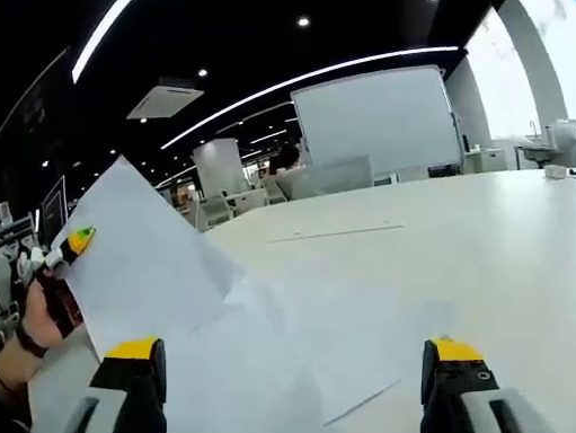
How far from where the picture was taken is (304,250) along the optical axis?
422 mm

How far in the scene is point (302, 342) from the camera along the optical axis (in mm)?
183

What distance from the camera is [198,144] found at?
5316mm

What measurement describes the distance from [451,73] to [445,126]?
4.777 m

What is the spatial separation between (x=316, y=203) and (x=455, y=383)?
2.829 feet

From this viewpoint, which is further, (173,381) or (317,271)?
(317,271)

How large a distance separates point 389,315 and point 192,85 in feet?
12.207

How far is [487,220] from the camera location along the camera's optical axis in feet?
1.006

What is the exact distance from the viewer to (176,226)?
0.940 feet

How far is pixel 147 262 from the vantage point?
258 mm

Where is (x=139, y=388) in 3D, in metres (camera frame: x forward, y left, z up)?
(0.056, 0.055, -0.060)

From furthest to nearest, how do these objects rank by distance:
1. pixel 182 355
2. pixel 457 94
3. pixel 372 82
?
1. pixel 457 94
2. pixel 372 82
3. pixel 182 355

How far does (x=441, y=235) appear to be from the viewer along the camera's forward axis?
1.030 feet

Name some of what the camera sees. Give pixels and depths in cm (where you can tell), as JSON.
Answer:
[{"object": "white table", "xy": [519, 245]}, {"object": "lifted sheet", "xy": [141, 262], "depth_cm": 25.6}]

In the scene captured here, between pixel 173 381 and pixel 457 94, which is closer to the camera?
pixel 173 381

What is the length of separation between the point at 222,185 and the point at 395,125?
481.4 cm

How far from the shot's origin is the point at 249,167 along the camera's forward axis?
579.4 centimetres

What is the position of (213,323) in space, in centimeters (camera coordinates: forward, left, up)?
(24.6, 8.8, -12.2)
